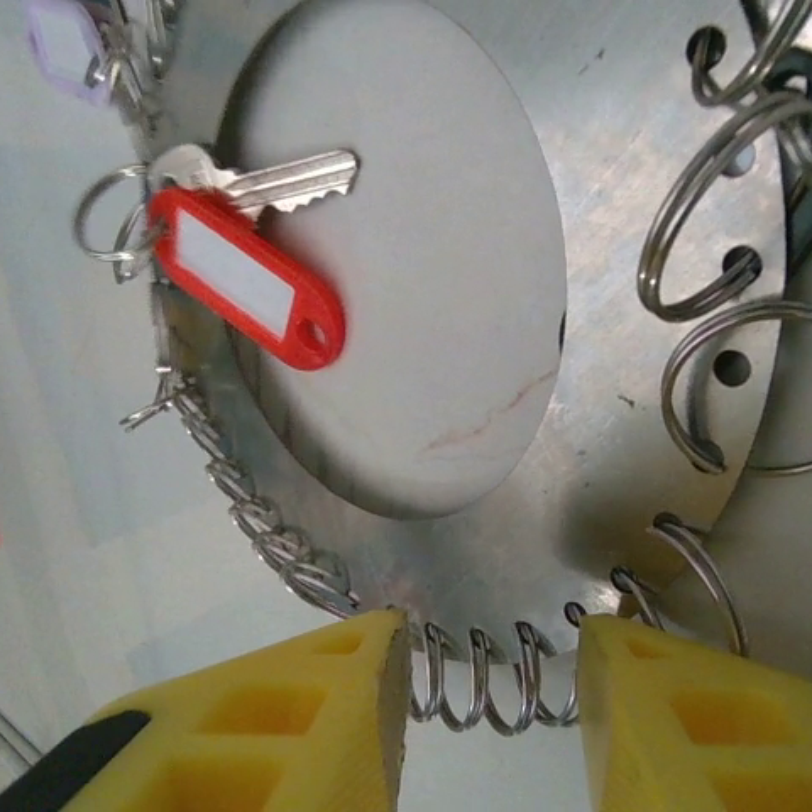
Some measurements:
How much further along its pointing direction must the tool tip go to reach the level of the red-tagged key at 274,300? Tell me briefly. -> Roughly 0.054 meters ahead of the tips.
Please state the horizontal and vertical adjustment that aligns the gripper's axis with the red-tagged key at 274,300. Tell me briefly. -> Go 0.043 meters left and 0.033 meters up.
